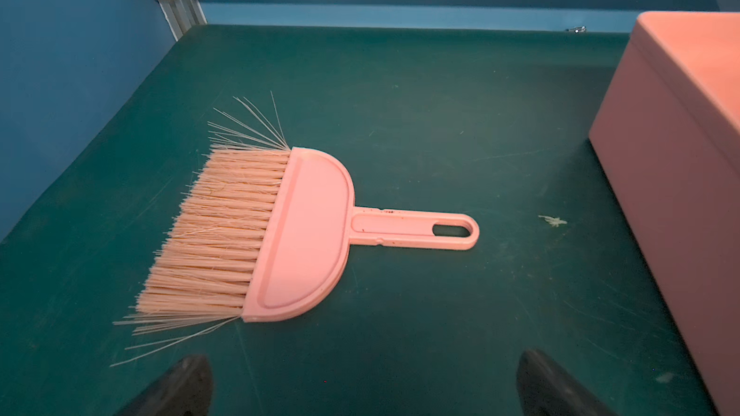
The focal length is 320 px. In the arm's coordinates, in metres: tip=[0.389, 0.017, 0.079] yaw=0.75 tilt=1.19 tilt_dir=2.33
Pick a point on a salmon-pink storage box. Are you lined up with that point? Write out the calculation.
Salmon-pink storage box: at (715, 268)
Going straight down, the gripper lands at: (372, 388)
Error right in the image ~ 0.153 m
Error up in the image ~ 0.035 m
Image right, in the arm's axes = (cos(yaw), sin(yaw)) = (cos(0.75), sin(0.75)) = (0.732, 0.682)
Image up, in the arm's axes = (-sin(yaw), cos(yaw)) = (-0.682, 0.732)
Move = error right * image right + error up * image up = 0.153 * (0.732, 0.682) + 0.035 * (-0.682, 0.732) = (0.088, 0.130) m
Goal = tip + move = (0.389, 0.017) + (0.088, 0.130) = (0.477, 0.147) m
Distance to move = sqrt(0.088**2 + 0.130**2) = 0.157 m
Lined up (within 0.02 m)? 0.157 >= 0.02, so no
